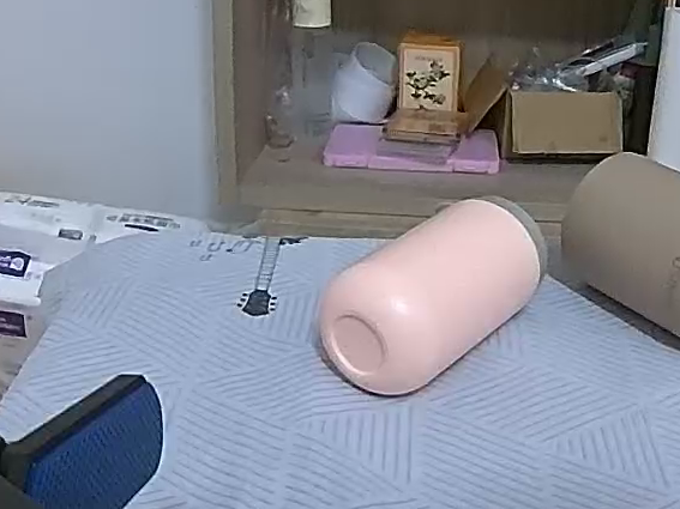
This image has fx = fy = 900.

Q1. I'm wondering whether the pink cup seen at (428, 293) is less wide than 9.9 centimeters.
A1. Yes.

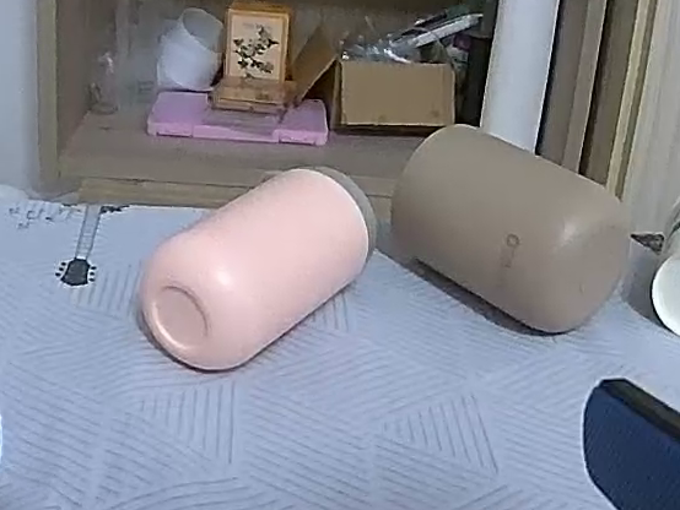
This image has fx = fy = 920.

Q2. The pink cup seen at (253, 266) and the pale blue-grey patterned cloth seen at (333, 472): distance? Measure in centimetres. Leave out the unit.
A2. 9.2

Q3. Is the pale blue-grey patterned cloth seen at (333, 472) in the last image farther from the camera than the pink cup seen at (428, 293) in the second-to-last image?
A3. No.

